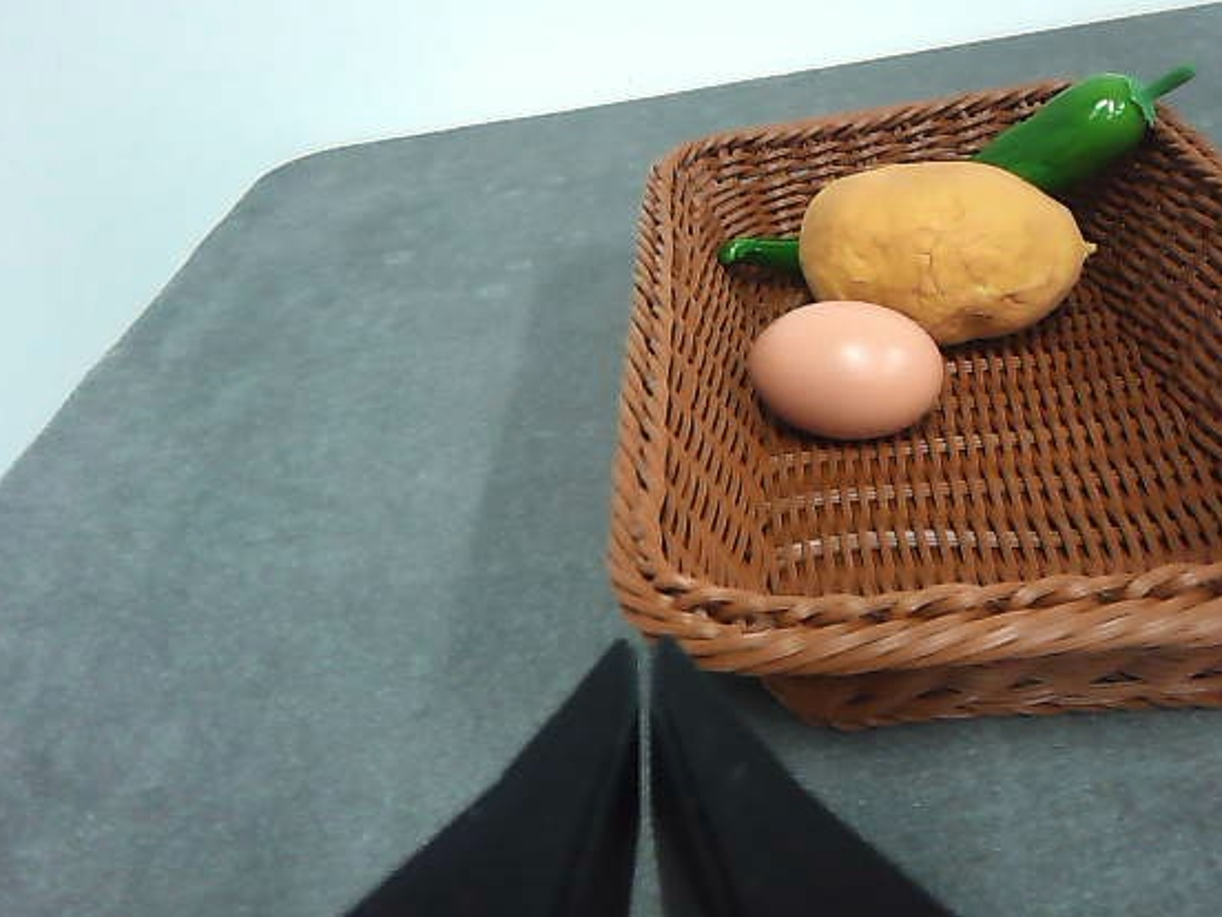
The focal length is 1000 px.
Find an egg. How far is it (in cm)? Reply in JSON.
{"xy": [853, 371], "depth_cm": 30.0}
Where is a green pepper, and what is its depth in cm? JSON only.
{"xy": [1099, 116], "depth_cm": 35.8}
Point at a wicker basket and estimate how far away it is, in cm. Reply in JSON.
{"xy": [1103, 530], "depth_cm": 27.6}
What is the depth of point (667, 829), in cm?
10.8
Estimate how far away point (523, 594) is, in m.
0.31
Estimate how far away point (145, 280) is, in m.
0.77
